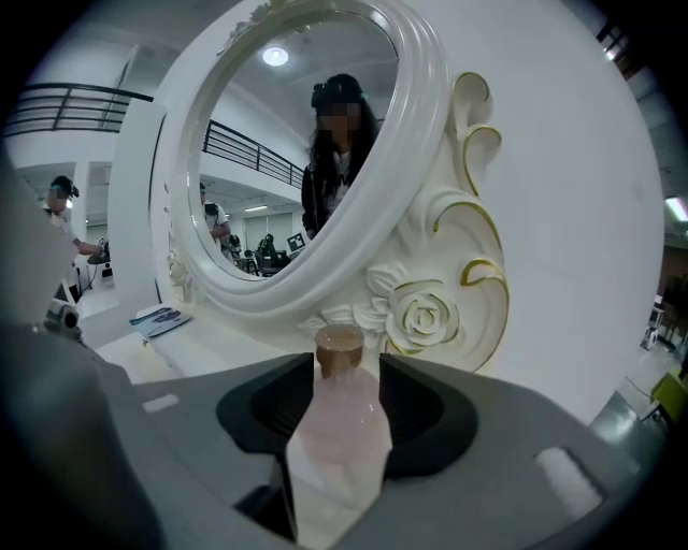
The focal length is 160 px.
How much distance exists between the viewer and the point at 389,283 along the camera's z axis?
134 mm

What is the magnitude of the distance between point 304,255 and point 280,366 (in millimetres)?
102

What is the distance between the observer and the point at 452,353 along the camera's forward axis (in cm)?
12.2

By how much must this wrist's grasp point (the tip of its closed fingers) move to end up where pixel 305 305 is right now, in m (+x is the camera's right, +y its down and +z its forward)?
(-0.033, -0.020, 0.058)

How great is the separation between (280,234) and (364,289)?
4.233 metres

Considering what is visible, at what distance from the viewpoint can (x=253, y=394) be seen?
0.161ft

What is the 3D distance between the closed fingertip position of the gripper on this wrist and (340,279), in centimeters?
6.1

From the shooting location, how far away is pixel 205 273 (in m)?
0.227

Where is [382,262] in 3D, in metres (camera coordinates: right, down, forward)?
(0.031, -0.009, 0.134)

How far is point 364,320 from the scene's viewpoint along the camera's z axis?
0.152 m

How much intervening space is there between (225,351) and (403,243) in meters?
0.276

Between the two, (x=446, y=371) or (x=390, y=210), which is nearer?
(x=446, y=371)

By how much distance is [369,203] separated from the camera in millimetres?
118

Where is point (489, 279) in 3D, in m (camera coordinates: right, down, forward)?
(0.113, 0.005, 0.103)

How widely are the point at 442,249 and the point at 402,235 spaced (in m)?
0.033

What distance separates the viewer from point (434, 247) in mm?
115

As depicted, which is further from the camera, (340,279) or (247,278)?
(247,278)

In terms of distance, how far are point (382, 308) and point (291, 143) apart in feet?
16.072

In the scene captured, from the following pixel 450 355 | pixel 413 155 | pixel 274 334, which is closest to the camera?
pixel 413 155

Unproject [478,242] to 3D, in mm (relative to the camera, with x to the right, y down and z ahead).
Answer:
(101, -24, 102)

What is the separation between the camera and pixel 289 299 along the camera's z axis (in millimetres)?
167

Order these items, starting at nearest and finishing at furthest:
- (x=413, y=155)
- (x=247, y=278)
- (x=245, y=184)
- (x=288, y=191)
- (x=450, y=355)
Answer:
1. (x=413, y=155)
2. (x=450, y=355)
3. (x=247, y=278)
4. (x=245, y=184)
5. (x=288, y=191)

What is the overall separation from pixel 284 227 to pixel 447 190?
4231 mm

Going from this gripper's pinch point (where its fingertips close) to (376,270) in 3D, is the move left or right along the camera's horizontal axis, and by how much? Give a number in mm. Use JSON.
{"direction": "right", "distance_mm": 34}

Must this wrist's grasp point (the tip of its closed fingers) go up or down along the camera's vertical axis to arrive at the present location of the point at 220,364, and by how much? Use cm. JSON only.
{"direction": "down", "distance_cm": 7.1}

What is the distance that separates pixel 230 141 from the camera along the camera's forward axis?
2396 millimetres

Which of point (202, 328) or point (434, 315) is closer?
point (434, 315)
